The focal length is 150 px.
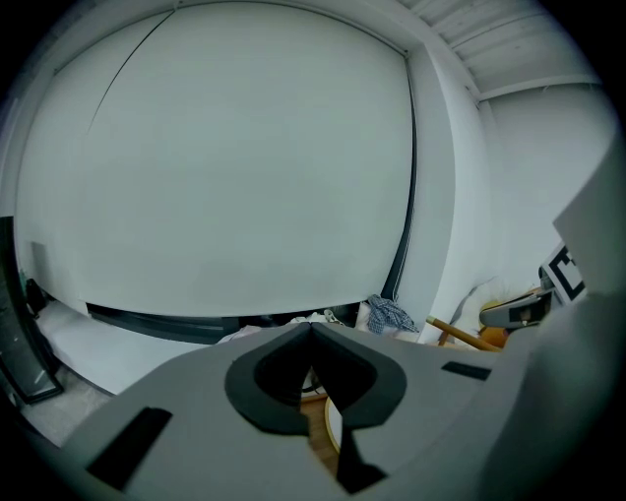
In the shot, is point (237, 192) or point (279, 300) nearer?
point (237, 192)

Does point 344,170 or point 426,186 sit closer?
point 344,170

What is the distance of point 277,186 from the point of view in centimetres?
49.4

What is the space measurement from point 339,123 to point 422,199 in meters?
0.588

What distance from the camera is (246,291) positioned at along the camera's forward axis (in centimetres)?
53.5

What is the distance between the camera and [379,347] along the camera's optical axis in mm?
66

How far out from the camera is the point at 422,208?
27.55 inches

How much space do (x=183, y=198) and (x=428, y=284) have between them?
1.103 meters

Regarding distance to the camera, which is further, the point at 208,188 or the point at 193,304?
the point at 193,304

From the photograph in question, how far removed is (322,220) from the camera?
1.944 ft

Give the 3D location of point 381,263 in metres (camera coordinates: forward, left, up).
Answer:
(0.805, -0.391, -0.073)

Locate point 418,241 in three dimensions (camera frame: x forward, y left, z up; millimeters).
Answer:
(719, -581, 50)

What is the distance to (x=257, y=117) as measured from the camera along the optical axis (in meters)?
0.407

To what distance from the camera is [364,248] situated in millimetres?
721

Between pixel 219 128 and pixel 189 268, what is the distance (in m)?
0.498

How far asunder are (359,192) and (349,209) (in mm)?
94

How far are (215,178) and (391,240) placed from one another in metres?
0.876

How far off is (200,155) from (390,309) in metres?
1.036

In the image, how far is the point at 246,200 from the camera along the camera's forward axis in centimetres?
46.5

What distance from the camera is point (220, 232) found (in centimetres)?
45.3

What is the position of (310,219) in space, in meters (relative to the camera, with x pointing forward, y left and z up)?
(0.571, 0.010, 0.123)

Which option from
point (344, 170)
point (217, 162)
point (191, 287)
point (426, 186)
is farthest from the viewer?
point (426, 186)

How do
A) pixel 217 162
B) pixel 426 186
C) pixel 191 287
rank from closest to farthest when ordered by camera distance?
pixel 217 162, pixel 191 287, pixel 426 186
